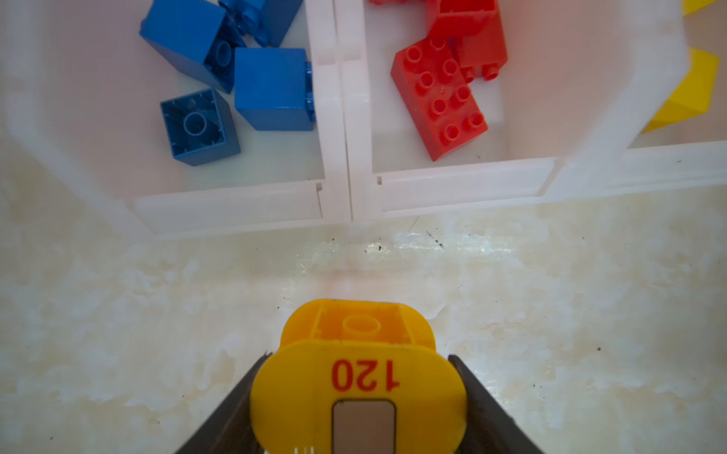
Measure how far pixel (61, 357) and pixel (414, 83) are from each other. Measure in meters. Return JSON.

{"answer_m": 0.275}

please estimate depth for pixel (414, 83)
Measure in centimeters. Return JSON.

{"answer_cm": 15.3}

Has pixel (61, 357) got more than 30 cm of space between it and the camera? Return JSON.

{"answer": false}

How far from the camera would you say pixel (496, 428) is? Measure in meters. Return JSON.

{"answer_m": 0.061}

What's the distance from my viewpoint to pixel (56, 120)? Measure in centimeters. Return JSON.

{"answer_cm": 10.3}

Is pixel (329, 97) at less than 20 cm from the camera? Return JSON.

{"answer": true}

